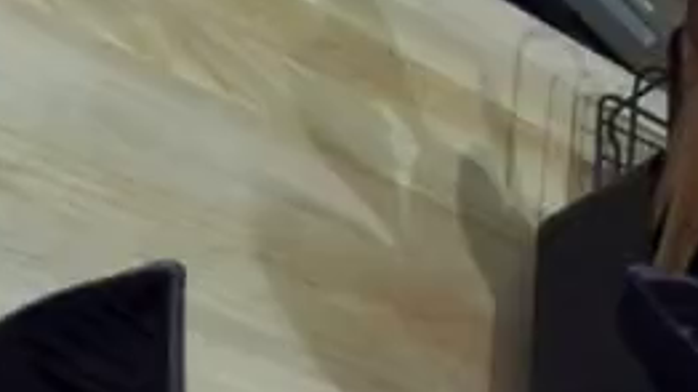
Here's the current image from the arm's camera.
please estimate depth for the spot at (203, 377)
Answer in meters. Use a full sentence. From where the picture was taken, the spot at (203, 377) is about 0.486 m away.
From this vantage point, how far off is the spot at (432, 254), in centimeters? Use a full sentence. The estimated depth of the spot at (432, 254) from the camera is 60.3 cm.
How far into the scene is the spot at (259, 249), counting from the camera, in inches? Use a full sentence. Seen from the camera, the spot at (259, 249) lies at a depth of 21.0 in.
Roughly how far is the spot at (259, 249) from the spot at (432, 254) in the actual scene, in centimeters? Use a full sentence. Measured in 3D, the distance from the spot at (259, 249) to the spot at (432, 254) is 12.1 cm.
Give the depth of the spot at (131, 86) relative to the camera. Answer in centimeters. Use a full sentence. In this image, the depth of the spot at (131, 86) is roughly 52.1 cm.
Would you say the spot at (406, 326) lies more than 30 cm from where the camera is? Yes.
